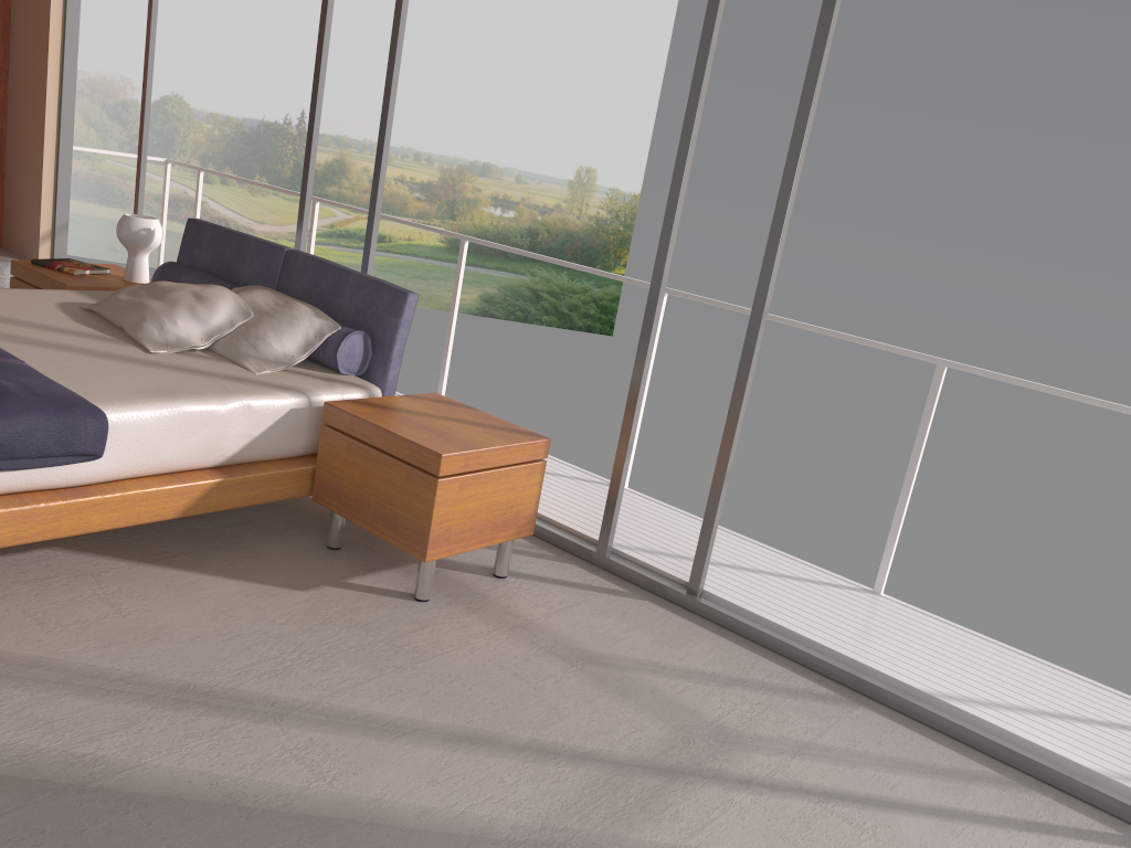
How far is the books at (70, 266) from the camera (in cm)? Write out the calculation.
Edges: (31, 259), (110, 273)
True size ≈ 42.1 cm
Apparent size = √((110 − 31)² + (273 − 259)²) = 80 px
Focal length ≈ 980 px
Distance = focal length × true size ÷ apparent size = 980 × 42.1 ÷ 80 = 515.7 cm
